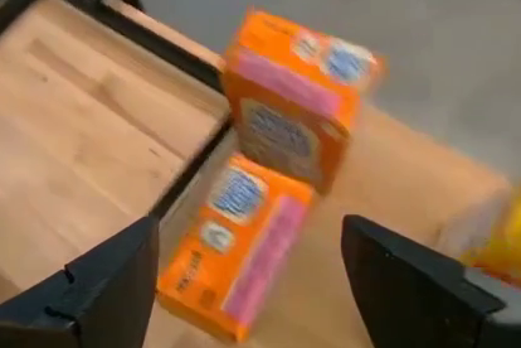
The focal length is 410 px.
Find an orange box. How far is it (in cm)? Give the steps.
Position in the image: (238, 241)
Edges: (192, 224), (278, 269)
Size in the image = √((278 − 192)² + (269 − 224)²) = 97 px
Physical size ≈ 4.0 cm
Depth = focal length × physical size ÷ size in the image = 410 × 4.0 ÷ 97 = 16.9 cm
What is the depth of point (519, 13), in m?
1.458
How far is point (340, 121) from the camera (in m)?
0.185
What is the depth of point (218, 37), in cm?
161.2
